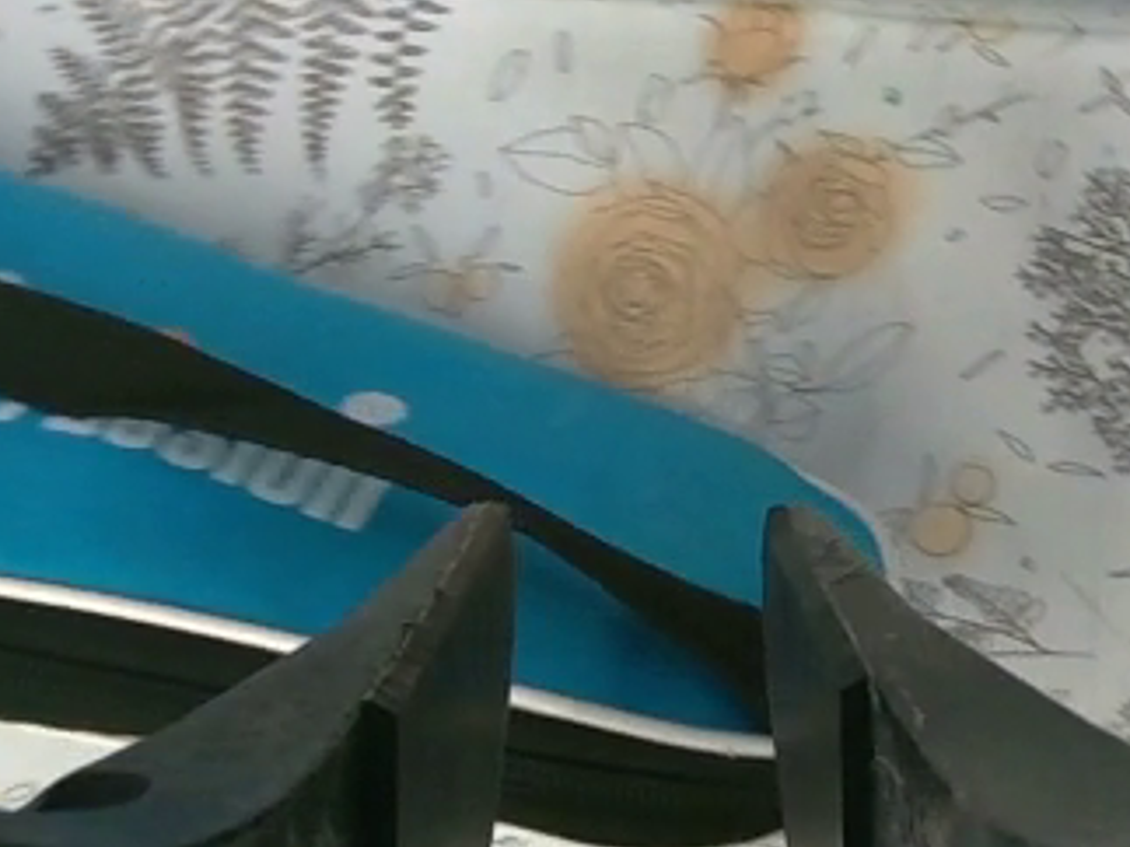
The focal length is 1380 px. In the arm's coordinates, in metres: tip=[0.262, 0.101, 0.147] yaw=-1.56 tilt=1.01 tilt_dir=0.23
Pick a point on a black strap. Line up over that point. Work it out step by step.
Black strap: pixel (43, 351)
Spot straight below the gripper: (860, 528)
Error right in the image ~ -0.119 m
Error up in the image ~ 0.031 m
Image right, in the arm's axes = (cos(yaw), sin(yaw)) = (cos(-1.56), sin(-1.56)) = (0.011, -1.000)
Image up, in the arm's axes = (-sin(yaw), cos(yaw)) = (1.000, 0.011)
Move = error right * image right + error up * image up = -0.119 * (0.011, -1.000) + 0.031 * (1.000, 0.011) = (0.030, 0.119) m
New position = tip + move = (0.262, 0.101) + (0.030, 0.119) = (0.292, 0.220) m
Distance to move = sqrt(0.030**2 + 0.119**2) = 0.123 m
Already lined up (within 0.02 m)? 0.123 >= 0.02, so no
